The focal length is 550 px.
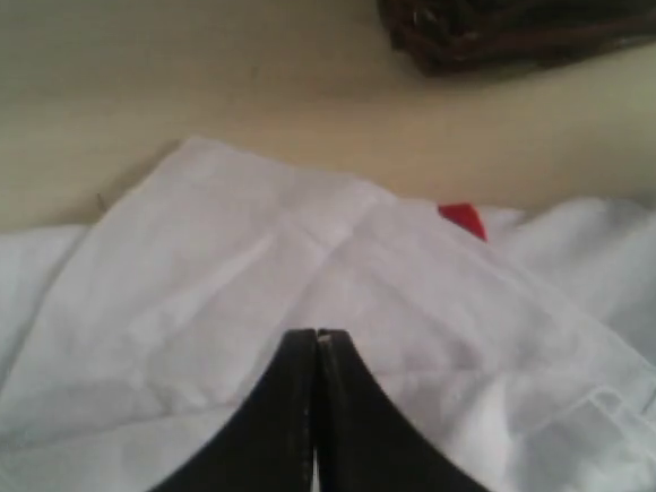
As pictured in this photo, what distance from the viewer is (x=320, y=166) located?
0.196m

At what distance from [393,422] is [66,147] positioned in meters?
0.157

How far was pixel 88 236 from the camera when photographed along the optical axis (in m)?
0.186

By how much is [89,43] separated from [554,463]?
20.2cm

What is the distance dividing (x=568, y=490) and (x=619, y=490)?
1.5 centimetres

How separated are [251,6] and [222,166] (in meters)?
0.062

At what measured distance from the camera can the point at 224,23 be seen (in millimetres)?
200

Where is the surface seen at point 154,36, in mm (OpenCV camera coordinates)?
(-62, -75, 197)

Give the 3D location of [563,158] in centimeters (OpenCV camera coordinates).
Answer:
(8.5, -3.2, 20.4)

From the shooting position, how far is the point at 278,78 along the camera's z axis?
0.199m

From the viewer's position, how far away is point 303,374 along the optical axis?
0.314 feet

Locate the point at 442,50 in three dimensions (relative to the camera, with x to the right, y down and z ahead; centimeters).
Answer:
(3.7, -6.3, 17.8)

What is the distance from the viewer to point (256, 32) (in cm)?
20.0

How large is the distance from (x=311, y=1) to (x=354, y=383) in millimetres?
159

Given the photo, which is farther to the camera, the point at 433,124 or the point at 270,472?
the point at 433,124

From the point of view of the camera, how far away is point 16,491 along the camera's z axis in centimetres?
16.3

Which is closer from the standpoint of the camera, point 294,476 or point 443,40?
point 294,476

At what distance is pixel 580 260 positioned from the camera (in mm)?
183

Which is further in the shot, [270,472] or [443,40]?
[443,40]

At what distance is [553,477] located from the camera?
161 millimetres
